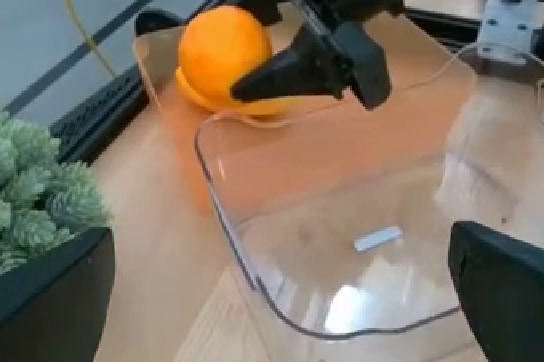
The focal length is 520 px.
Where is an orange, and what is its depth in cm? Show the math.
Position in the image: (224, 48)
Edges: (230, 7), (230, 108)
Apparent size = 108 - 7 = 101 px
Actual size ≈ 7.3 cm
Distance from the camera = focal length × actual size / apparent size = 520 × 7.3 / 101 = 37.6 cm
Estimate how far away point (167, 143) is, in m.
0.475
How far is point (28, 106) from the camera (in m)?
1.868
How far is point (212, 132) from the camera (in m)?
0.355
